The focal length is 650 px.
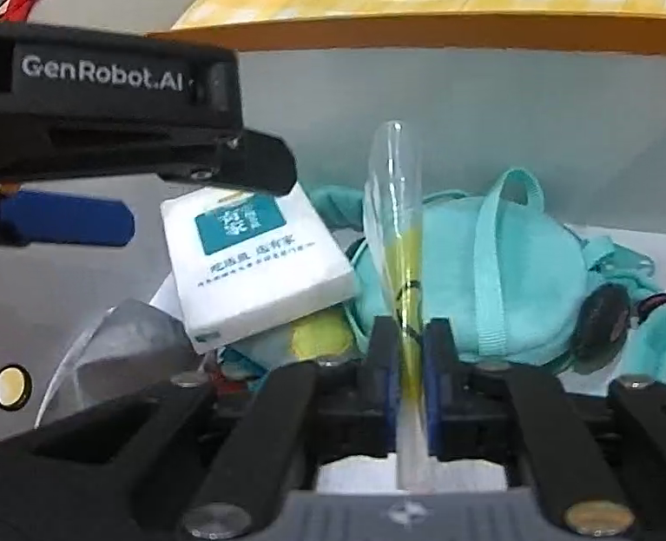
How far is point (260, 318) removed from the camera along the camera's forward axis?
251 millimetres

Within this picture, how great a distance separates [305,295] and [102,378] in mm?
96

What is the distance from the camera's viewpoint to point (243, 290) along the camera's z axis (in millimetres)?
255

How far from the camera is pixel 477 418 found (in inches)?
4.08

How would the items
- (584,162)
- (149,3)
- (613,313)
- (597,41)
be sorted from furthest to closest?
(149,3) → (584,162) → (613,313) → (597,41)

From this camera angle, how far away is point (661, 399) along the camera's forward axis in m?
0.089

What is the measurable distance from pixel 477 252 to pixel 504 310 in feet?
0.094

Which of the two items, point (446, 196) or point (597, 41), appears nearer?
point (597, 41)

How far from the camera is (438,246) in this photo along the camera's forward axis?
26.5cm

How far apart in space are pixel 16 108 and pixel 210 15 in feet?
1.726

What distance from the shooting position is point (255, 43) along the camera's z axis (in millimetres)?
282

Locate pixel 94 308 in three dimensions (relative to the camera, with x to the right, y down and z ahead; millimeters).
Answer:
(-122, 22, 317)

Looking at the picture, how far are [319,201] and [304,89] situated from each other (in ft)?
0.191

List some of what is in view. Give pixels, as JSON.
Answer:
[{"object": "clear plastic bag", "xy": [391, 201]}]

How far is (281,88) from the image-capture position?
0.296 m

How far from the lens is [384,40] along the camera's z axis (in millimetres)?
248

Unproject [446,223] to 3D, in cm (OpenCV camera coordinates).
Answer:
(4.8, -2.0, 27.2)

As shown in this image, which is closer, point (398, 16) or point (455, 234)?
point (398, 16)
